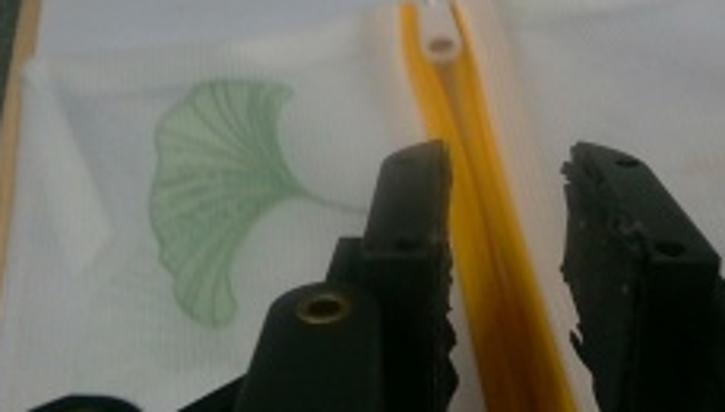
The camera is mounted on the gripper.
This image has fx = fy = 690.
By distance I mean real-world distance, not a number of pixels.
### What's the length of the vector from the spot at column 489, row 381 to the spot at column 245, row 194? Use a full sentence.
The direct distance between the spot at column 489, row 381 and the spot at column 245, row 194 works out to 6.6 cm.

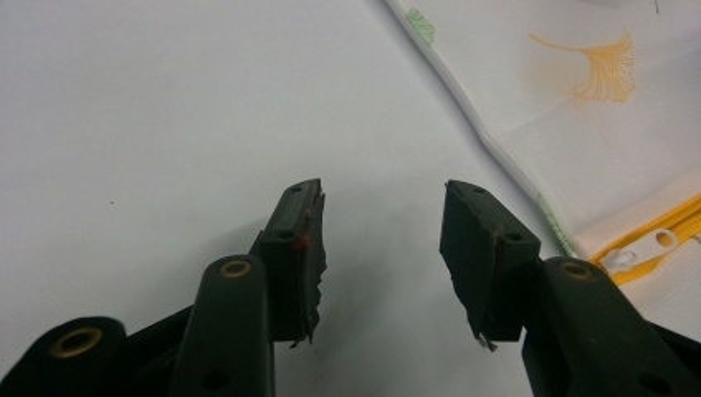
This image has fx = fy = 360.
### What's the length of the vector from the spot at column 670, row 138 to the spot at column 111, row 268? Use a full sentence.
The direct distance between the spot at column 670, row 138 and the spot at column 111, row 268 works out to 25.2 cm.

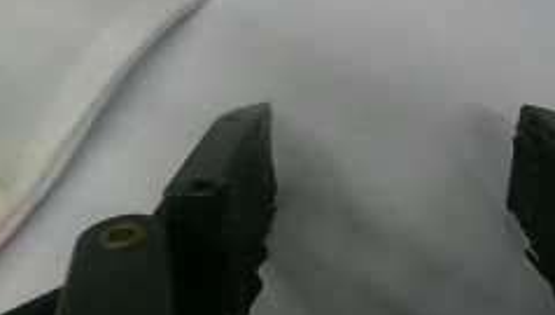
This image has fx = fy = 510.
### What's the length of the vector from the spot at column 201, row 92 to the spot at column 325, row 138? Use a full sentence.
The direct distance between the spot at column 201, row 92 and the spot at column 325, row 138 works out to 3.4 cm.

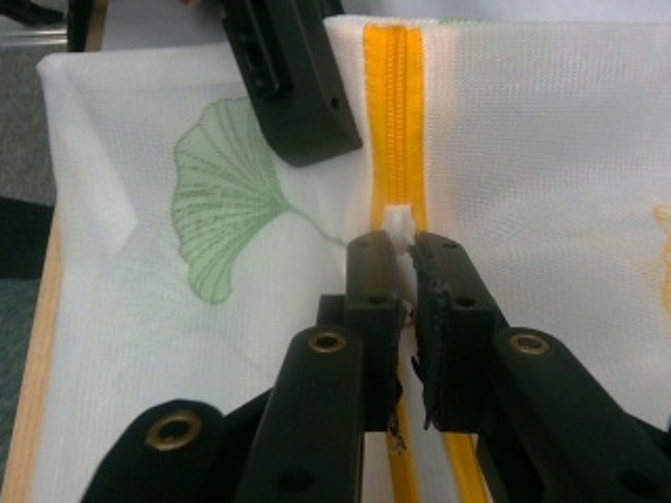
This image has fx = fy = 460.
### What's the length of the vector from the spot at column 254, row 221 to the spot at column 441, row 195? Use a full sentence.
The direct distance between the spot at column 254, row 221 and the spot at column 441, row 195 works out to 5.0 cm.

